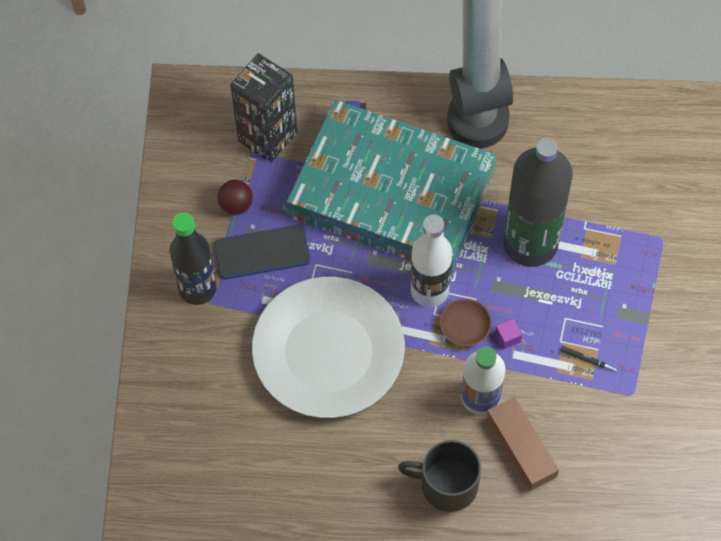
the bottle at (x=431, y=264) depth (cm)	274
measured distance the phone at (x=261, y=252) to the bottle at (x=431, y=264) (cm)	31
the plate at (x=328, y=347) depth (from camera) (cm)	284
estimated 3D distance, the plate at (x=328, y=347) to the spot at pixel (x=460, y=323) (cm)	21
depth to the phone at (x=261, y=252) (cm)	291
